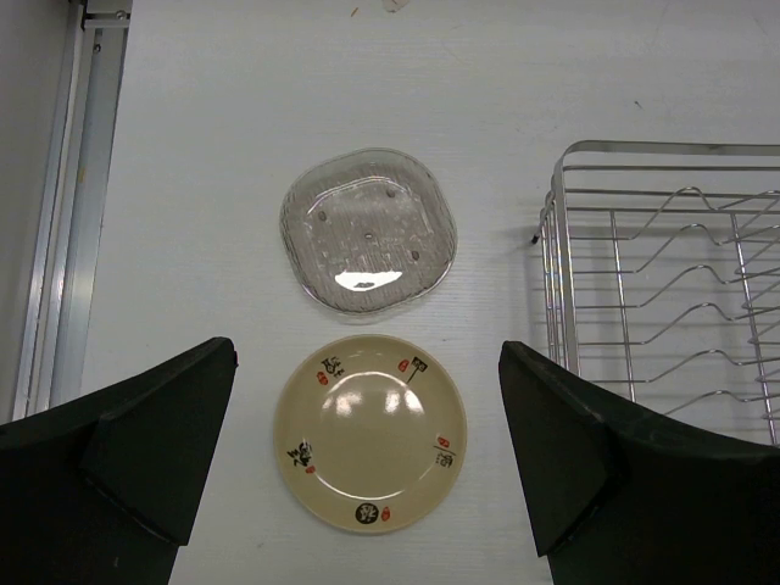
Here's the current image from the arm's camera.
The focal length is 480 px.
<question>For the dish rack at <656, 234>, the stationary target, which direction must the cream plate at <369, 425> be moved horizontally in the image?
a. left b. right</question>
<answer>b</answer>
<question>Vertically in the image, from the cream plate at <369, 425> to the dish rack at <656, 234>: up or down?
a. down b. up</question>
<answer>b</answer>
